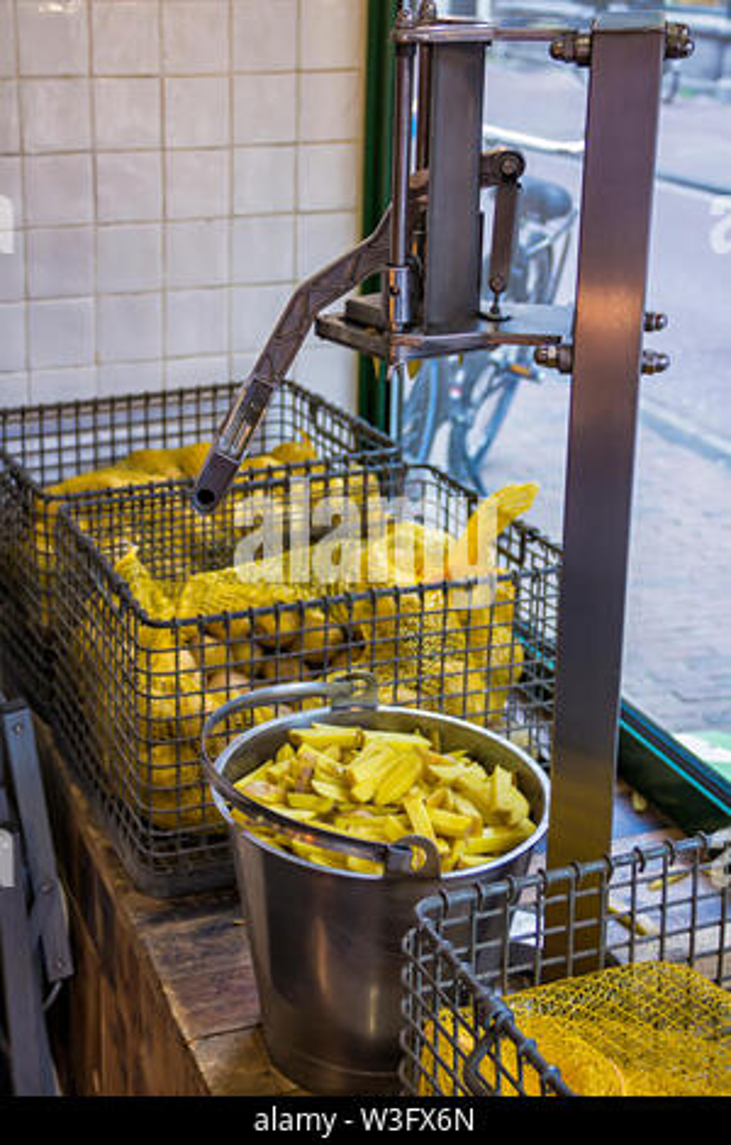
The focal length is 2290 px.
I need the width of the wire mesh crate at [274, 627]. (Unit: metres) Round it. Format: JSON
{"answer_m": 0.54}
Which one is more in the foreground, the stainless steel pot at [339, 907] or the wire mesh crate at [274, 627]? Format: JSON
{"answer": "stainless steel pot"}
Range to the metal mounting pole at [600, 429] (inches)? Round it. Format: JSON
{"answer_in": 73}
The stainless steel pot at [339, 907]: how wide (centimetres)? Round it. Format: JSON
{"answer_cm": 25}
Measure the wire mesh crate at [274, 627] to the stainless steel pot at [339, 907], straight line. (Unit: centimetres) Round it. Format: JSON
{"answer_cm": 51}
